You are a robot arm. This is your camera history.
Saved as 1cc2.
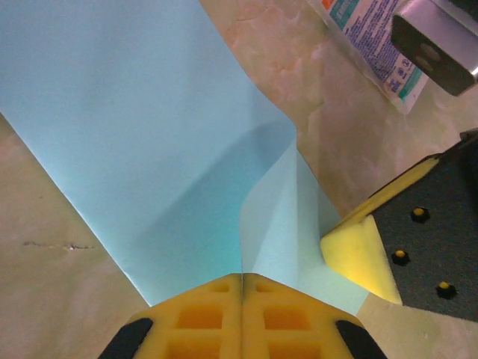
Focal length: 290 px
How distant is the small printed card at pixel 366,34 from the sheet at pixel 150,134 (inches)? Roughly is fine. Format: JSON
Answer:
{"answer_in": 7}
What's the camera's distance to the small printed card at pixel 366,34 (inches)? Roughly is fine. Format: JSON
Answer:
{"answer_in": 8}
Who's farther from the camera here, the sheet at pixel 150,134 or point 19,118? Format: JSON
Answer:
{"answer": "sheet at pixel 150,134"}
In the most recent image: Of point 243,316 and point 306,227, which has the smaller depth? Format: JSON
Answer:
{"answer": "point 243,316"}
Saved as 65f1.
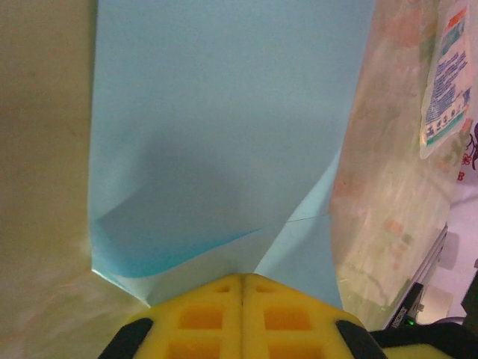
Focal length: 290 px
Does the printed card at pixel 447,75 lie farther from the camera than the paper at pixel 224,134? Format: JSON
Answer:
{"answer": true}
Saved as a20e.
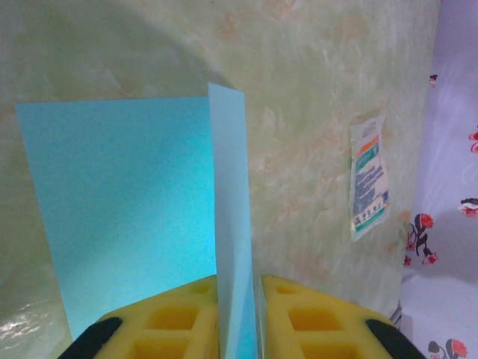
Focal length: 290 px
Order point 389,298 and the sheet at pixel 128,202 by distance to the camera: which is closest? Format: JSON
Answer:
{"answer": "sheet at pixel 128,202"}
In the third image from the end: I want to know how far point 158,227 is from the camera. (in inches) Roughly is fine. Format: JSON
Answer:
{"answer_in": 4}
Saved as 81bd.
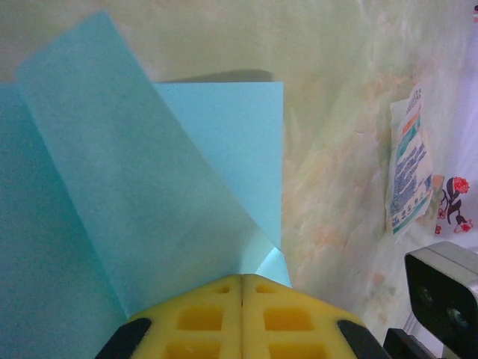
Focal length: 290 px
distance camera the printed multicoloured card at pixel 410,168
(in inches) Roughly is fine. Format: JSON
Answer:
{"answer_in": 10}
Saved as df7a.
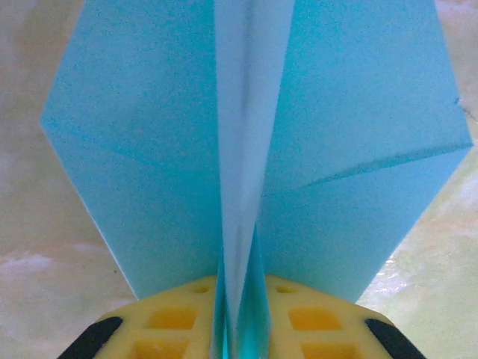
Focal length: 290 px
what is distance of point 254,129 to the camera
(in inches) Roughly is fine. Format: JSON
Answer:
{"answer_in": 3}
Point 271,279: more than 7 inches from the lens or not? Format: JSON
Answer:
{"answer": false}
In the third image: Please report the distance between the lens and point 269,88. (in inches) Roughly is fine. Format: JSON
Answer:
{"answer_in": 7}
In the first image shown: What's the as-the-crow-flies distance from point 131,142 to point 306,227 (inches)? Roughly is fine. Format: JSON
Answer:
{"answer_in": 4}
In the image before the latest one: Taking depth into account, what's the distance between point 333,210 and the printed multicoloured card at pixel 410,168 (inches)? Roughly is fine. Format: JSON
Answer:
{"answer_in": 5}
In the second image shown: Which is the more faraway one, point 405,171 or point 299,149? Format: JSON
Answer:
{"answer": "point 405,171"}
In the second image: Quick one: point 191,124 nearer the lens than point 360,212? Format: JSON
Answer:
{"answer": true}
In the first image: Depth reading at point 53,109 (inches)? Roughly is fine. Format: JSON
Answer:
{"answer_in": 4}
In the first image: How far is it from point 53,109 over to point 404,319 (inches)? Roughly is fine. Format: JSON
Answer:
{"answer_in": 8}
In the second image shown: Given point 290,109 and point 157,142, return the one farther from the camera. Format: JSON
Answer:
{"answer": "point 290,109"}
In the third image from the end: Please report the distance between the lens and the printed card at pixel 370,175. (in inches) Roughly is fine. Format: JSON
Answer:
{"answer_in": 13}
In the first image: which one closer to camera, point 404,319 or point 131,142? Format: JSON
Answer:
{"answer": "point 131,142"}
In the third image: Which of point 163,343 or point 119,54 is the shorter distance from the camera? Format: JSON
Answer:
{"answer": "point 163,343"}
